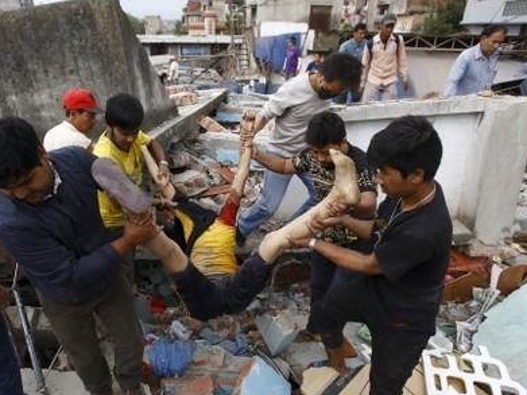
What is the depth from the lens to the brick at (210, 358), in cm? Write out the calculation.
Edge pixels: (192, 357), (225, 357)
True size across the view ≈ 26.3 cm
Size in the image = 225 - 192 = 33 px
Focal length ≈ 360 px
Distance from the camera = focal length × true size / size in the image = 360 × 26.3 / 33 = 286.9 cm
